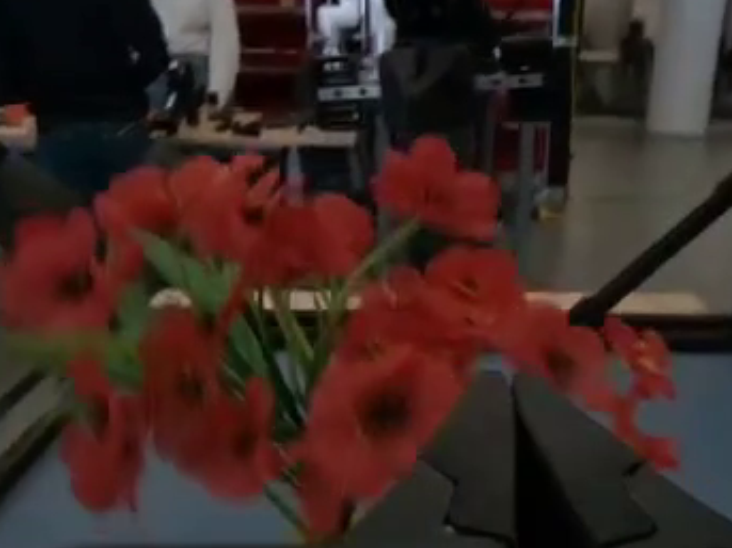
The depth of the spot at pixel [724, 33] is 4742 mm.
The distance between the lens and the spot at pixel [233, 472] is 203 mm.
Of the spot at pixel [726, 94] and the spot at pixel [252, 442], the one in front from the camera's view is the spot at pixel [252, 442].
Along the camera's viewing axis, the spot at pixel [605, 3] is 4852 mm out.
The distance from the camera to the spot at pixel [90, 269] is 211 mm.
